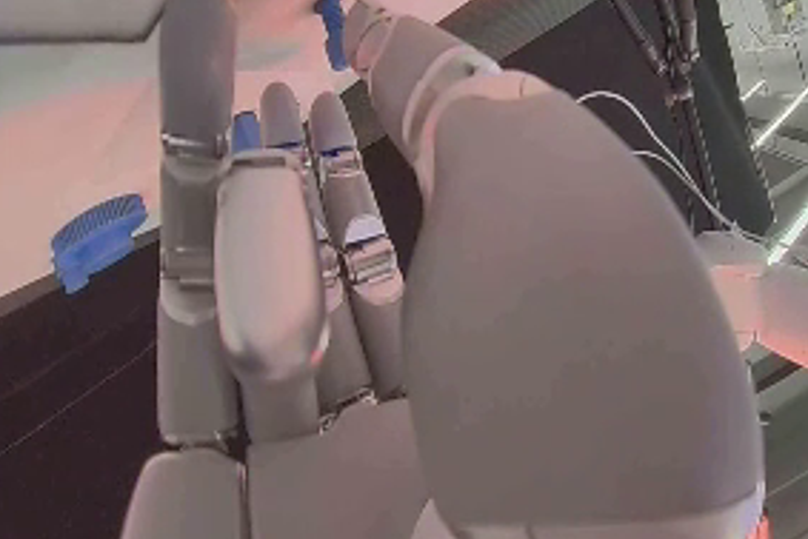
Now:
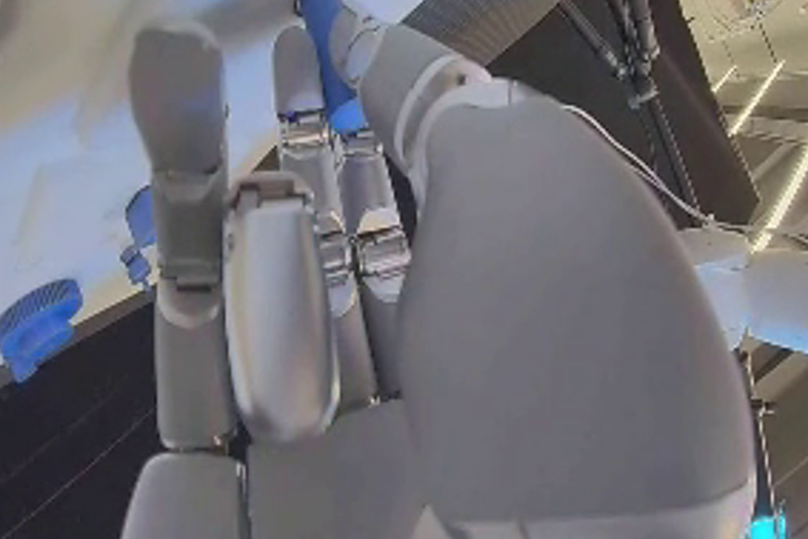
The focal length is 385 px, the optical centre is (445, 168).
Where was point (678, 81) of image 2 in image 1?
[710, 85]
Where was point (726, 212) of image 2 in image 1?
[745, 221]
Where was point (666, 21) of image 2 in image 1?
[706, 24]
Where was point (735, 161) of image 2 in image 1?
[755, 174]
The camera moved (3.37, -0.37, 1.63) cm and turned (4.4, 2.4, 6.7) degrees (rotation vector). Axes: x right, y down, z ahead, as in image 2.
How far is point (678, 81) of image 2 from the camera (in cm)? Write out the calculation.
Same point in image 1: (710, 85)
Lens distortion: too large to triangulate
Depth: about 124.0 cm
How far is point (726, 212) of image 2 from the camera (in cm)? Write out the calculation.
Same point in image 1: (745, 221)
Lens distortion: too large to triangulate
Depth: about 131.2 cm
